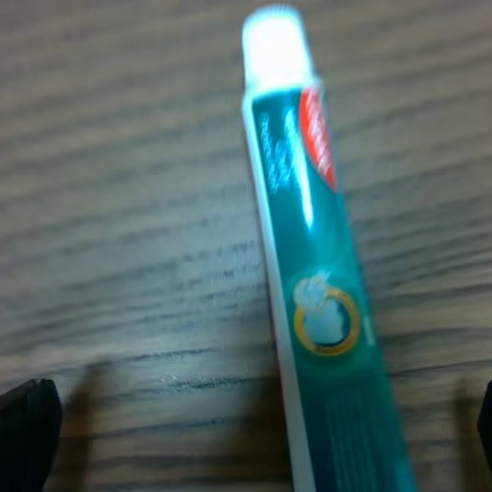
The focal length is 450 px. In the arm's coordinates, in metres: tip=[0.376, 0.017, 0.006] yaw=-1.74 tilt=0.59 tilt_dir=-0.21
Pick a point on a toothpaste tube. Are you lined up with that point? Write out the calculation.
Toothpaste tube: pixel (347, 451)
Spot straight below the gripper: (261, 391)
Gap right in the image ~ 0.019 m
Gap up in the image ~ -0.010 m
Image right, in the arm's axes = (cos(yaw), sin(yaw)) = (cos(-1.74), sin(-1.74)) = (-0.168, -0.986)
Image up, in the arm's axes = (-sin(yaw), cos(yaw)) = (0.986, -0.168)
Move = gap right * image right + gap up * image up = 0.019 * (-0.168, -0.986) + (-0.010) * (0.986, -0.168) = (-0.013, -0.017) m
New position = tip + move = (0.376, 0.017) + (-0.013, -0.017) = (0.363, 0.000) m
Length of the move = sqrt((-0.013)**2 + (-0.017)**2) = 0.021 m
Lined up (within 0.02 m)? 0.021 >= 0.02, so no
